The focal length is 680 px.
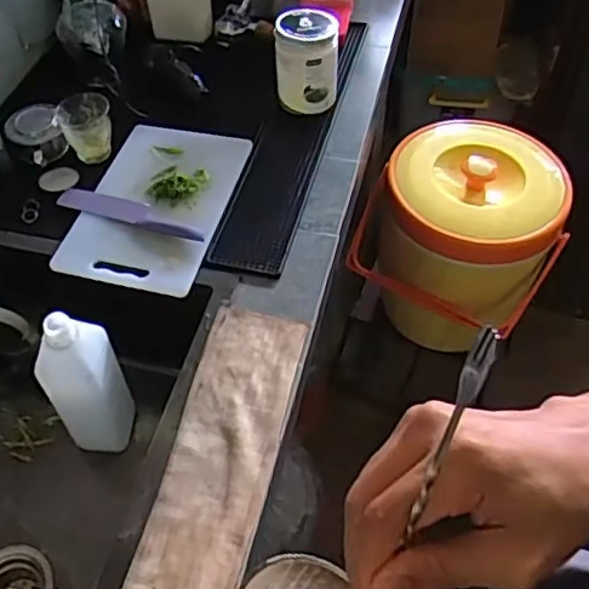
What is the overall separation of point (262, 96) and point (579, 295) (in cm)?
152.9

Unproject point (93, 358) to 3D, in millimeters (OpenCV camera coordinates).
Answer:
(-233, 74, 783)

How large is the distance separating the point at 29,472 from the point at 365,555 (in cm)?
81.2

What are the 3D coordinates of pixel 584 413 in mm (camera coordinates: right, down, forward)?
(150, 61, 375)

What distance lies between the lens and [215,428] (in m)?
0.72

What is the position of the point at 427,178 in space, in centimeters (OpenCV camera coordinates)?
(21.7, -19.2, 113.0)

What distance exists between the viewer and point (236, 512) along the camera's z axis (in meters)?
0.66

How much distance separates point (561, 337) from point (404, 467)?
5.432 feet

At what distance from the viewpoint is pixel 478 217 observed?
1.11 meters

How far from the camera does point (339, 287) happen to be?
54.62 inches

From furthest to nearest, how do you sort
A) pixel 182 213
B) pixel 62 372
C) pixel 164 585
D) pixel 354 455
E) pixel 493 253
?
pixel 354 455 > pixel 493 253 > pixel 182 213 > pixel 62 372 > pixel 164 585

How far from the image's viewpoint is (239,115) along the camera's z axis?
39.46 inches

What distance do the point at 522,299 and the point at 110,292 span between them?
706mm

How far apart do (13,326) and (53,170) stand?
236mm

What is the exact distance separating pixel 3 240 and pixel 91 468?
362mm

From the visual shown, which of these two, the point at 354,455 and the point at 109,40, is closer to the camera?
the point at 109,40

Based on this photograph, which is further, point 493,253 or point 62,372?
point 493,253

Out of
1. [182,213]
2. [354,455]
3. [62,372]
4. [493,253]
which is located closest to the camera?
[62,372]

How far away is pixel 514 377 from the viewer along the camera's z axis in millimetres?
1793

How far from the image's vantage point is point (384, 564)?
1.038ft

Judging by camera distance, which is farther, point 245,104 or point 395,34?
point 395,34

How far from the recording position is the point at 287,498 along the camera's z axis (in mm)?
1213

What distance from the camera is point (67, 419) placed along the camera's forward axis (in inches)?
33.21
